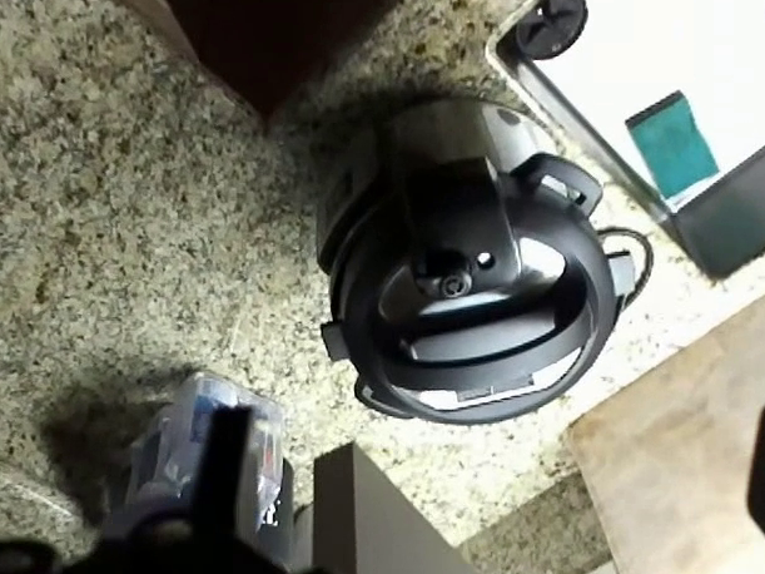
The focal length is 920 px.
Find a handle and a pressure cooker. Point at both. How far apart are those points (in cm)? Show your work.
Handle: pixel (547, 167), depth ≈ 72.9 cm
Pressure cooker: pixel (480, 282), depth ≈ 69.5 cm
Difference across the image ≈ 11.1 cm
Depth difference = 72.9 - 69.5 = 3.4 cm
Distance = sqrt(difference across the image^2 + depth difference^2) = sqrt(11.1^2 + 3.4^2) = 11.6 cm
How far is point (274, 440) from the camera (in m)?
1.09
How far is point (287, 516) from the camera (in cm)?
112.8
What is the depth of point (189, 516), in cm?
12.3
